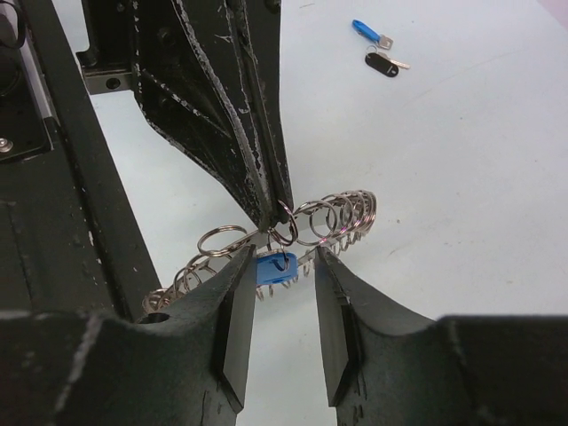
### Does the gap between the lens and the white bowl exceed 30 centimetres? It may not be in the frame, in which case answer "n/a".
n/a

### What depth would a depth sensor at the camera report for the point at (112, 117), in centimetres?
The range from the camera to the point at (112, 117) is 38.3 centimetres.

### what depth is the blue-headed key at
I need it in centimetres. It may not be in the frame, in which case answer "n/a".
The blue-headed key has a depth from the camera of 15.1 centimetres.

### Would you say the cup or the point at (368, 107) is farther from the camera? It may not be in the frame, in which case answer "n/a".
n/a

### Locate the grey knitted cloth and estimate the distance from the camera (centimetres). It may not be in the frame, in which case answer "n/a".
n/a

### Along the viewing direction, how far away is the point at (368, 82), in centimetres?
Looking through the camera, the point at (368, 82) is about 45.0 centimetres away.

